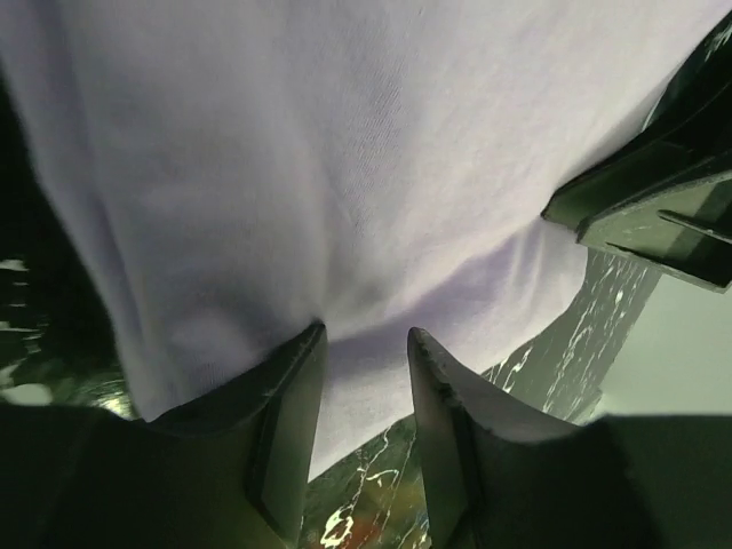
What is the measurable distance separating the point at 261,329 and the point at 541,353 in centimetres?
30.7

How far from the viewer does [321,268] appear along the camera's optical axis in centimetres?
14.0

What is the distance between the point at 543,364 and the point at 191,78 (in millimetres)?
386

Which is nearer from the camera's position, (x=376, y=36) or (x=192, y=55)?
(x=192, y=55)

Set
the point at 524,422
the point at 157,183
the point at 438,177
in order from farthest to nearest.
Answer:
the point at 438,177
the point at 157,183
the point at 524,422

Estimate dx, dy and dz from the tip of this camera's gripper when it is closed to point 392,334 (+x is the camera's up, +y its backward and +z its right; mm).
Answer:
(-4, -36, 12)

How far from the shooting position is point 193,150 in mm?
97

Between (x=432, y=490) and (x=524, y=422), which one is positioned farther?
(x=432, y=490)

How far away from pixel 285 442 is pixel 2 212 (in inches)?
2.76

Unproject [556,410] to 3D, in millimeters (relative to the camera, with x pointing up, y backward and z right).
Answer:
(-163, -551, 235)

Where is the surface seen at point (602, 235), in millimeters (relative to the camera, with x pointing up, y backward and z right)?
(20, -199, 105)

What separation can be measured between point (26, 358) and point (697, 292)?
0.764 m

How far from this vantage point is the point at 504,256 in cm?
21.8

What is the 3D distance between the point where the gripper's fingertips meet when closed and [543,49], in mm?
120

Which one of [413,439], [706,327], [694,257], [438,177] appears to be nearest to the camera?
[438,177]

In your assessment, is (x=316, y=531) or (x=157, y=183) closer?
(x=157, y=183)

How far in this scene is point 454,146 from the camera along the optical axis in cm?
15.2

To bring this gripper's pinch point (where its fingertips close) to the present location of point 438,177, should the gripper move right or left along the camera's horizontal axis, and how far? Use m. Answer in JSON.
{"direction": "right", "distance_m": 0.026}

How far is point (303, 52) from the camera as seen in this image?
0.103 m

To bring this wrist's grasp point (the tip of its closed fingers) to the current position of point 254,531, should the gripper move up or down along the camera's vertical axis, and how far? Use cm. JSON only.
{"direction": "down", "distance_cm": 2.4}

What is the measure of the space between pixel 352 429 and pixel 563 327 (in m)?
0.265

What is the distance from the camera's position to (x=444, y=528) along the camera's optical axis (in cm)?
8.2

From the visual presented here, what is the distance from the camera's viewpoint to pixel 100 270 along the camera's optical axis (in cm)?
9.9

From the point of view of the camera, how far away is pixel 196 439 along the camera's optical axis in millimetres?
47

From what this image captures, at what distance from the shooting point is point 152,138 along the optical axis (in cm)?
9.0

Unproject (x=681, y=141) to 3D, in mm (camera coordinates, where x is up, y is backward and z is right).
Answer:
(70, -224, 159)
